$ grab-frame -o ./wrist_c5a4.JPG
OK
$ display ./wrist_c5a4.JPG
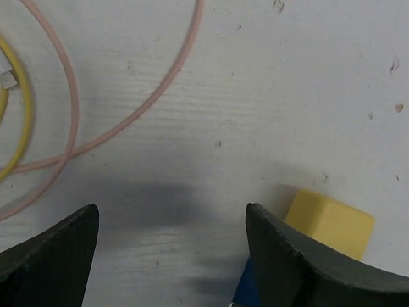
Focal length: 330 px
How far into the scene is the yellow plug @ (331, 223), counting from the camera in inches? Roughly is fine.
7 in.

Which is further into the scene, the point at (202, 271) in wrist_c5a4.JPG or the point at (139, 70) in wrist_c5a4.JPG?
The point at (202, 271) in wrist_c5a4.JPG.

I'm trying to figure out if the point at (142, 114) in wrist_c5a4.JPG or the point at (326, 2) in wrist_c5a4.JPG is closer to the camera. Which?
The point at (142, 114) in wrist_c5a4.JPG.

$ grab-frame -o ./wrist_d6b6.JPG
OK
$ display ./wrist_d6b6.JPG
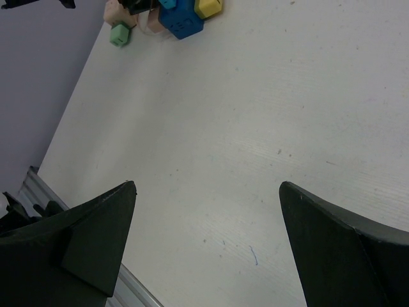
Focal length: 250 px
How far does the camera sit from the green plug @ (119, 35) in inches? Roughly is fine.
23 in.

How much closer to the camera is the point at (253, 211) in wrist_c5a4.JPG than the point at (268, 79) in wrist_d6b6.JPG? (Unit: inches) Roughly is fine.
9 in.

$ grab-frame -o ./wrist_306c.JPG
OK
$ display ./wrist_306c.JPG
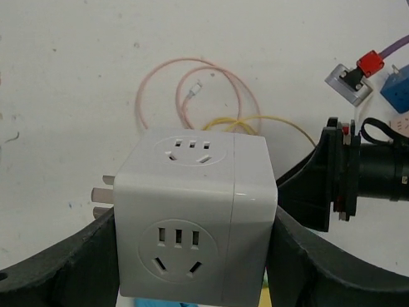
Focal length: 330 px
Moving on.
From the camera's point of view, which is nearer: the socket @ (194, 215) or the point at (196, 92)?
The socket @ (194, 215).

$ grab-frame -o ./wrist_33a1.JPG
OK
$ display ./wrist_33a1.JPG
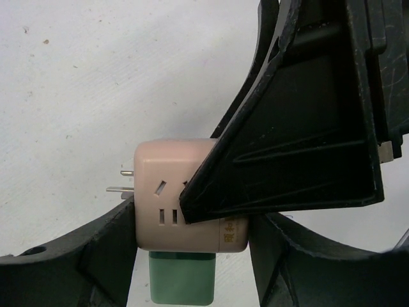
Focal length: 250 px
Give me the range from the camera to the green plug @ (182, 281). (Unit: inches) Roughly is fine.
6 in.

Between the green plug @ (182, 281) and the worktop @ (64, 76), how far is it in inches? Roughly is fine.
11 in.

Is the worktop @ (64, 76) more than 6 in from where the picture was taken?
Yes.

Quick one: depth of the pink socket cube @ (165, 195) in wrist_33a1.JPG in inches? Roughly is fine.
5 in.

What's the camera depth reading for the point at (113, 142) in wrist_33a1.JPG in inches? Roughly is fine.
12 in.

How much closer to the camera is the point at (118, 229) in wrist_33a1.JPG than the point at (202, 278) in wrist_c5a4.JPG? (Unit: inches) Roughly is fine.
3 in.

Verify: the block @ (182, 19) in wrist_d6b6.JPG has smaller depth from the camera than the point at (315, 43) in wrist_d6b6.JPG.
No.

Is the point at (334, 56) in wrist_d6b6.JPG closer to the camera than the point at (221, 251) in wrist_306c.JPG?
No.

